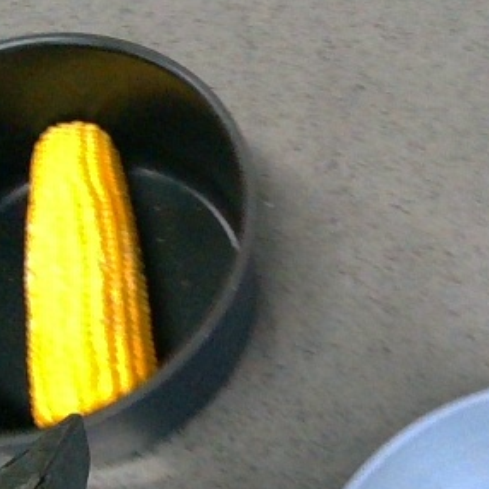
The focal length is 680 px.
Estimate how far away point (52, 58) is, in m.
0.297
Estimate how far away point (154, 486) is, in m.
0.294
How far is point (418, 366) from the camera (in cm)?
31.3
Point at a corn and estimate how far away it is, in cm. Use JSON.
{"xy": [88, 318], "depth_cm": 27.4}
